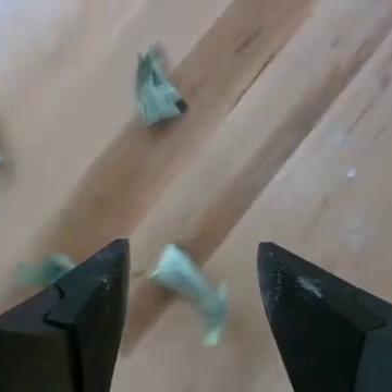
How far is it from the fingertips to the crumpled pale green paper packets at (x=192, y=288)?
Measured at the fingertips, my distance to the crumpled pale green paper packets at (x=192, y=288) is 3.6 inches.
